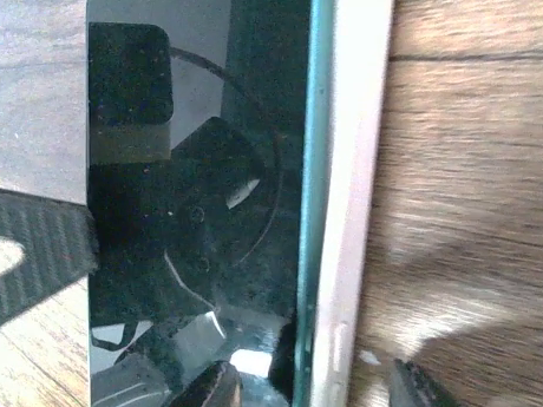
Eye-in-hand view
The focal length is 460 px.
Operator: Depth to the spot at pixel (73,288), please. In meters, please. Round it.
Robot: about 0.19 m
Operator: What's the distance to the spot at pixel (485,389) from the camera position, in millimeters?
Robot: about 83 mm
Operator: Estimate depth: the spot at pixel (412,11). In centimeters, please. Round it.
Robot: about 9 cm
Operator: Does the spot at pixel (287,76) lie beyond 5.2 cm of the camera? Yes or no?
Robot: yes
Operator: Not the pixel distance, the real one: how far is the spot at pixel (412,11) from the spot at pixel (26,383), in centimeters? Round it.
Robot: about 24 cm
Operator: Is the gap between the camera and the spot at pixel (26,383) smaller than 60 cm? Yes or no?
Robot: yes
